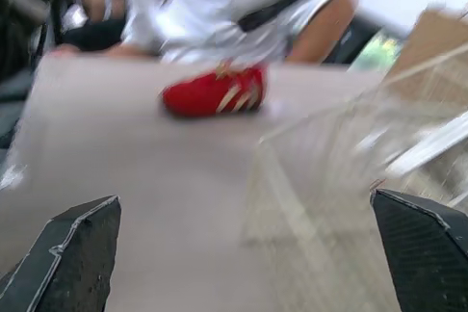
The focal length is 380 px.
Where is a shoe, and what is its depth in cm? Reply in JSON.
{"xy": [225, 91], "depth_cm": 50.7}
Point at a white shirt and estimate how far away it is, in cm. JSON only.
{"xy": [180, 21], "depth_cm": 85.5}
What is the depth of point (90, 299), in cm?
7.8
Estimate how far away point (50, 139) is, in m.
0.439
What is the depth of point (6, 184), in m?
0.373
